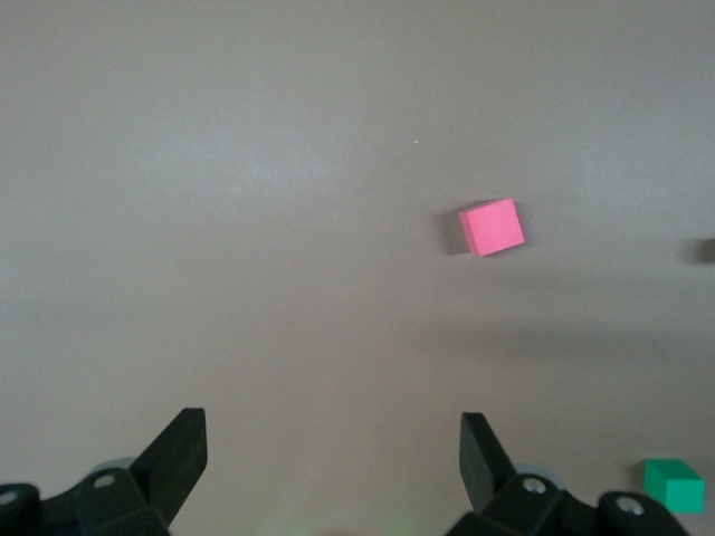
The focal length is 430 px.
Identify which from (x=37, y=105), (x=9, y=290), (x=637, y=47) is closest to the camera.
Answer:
(x=637, y=47)

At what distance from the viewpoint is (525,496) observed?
10.1 centimetres

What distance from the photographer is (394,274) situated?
62.3 centimetres

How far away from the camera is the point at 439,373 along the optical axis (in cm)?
64.1

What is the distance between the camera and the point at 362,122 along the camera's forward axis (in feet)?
1.951

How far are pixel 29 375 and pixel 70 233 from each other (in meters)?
0.245

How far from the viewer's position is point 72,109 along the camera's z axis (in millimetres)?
619

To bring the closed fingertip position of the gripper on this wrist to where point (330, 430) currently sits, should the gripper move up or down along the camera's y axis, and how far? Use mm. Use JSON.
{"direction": "down", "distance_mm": 181}

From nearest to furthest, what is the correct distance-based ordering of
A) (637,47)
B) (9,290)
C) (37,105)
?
(637,47) < (37,105) < (9,290)

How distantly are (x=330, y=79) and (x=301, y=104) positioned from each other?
52mm

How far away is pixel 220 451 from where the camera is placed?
2.245 feet

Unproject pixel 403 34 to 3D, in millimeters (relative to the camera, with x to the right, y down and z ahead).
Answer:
(57, -319, 574)

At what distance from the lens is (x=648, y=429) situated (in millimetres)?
632

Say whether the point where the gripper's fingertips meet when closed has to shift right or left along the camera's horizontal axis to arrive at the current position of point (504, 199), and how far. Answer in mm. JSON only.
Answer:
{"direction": "right", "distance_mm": 191}

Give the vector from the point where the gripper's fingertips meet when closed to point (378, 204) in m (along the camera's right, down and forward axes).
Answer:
(0.034, -0.158, 0.446)

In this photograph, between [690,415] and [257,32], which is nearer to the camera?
[257,32]

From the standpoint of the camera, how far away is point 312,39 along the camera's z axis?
58.3 centimetres

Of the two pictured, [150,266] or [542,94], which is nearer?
[542,94]

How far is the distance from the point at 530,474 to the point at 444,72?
57.2 centimetres

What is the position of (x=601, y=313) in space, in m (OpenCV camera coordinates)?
(0.342, 0.057, 0.612)

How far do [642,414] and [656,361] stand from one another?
0.273 ft

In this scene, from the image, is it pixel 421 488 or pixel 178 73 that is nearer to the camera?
pixel 178 73

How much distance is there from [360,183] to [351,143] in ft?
0.185

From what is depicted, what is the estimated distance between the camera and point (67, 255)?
0.652 metres

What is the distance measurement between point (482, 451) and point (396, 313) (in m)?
0.509

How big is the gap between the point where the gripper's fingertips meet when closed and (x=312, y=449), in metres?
0.556

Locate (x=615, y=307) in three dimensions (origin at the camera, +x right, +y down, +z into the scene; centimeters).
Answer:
(36.0, 4.9, 60.9)
